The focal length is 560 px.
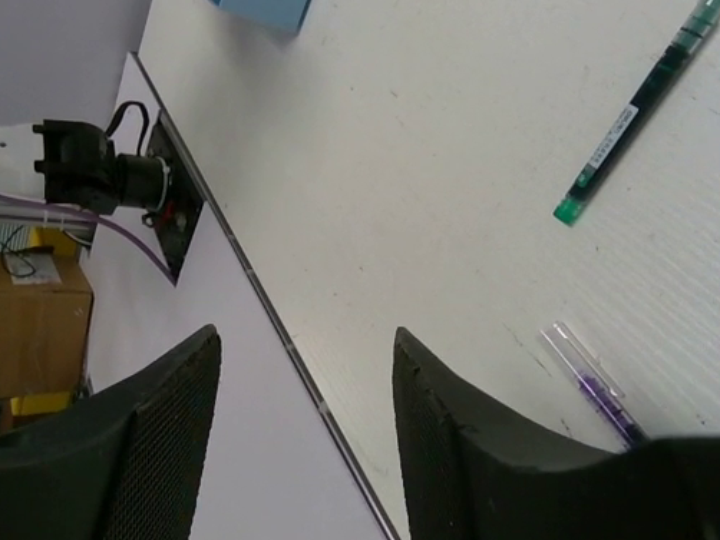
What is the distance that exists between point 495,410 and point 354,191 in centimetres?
32.7

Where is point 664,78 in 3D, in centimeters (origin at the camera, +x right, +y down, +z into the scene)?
(12.8, -8.1, 24.3)

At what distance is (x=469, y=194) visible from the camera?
0.328m

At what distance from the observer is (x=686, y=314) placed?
23.8cm

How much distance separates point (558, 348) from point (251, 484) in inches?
13.04

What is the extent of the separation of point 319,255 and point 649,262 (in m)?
0.245

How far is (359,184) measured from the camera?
404 millimetres

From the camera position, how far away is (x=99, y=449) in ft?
0.231

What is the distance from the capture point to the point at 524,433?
8.2 centimetres

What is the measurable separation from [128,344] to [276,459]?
41.6 centimetres

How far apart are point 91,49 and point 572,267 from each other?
31.60 inches

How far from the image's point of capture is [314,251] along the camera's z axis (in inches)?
17.43

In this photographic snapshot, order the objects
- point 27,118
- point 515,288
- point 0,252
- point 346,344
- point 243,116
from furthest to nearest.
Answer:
point 0,252
point 27,118
point 243,116
point 346,344
point 515,288

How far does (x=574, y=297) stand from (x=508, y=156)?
0.084m

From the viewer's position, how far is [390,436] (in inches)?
14.45

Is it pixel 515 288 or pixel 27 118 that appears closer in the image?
pixel 515 288

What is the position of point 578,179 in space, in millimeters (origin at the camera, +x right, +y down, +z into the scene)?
(101, -42, 267)

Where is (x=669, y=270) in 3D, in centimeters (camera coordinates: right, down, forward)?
(13.1, 0.0, 24.4)

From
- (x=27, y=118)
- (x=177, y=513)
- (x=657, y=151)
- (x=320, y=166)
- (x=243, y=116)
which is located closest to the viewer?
(x=177, y=513)

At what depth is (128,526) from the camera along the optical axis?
79 mm

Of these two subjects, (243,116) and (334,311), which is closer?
(334,311)

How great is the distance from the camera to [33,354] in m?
0.896

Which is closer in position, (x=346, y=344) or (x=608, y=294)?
(x=608, y=294)
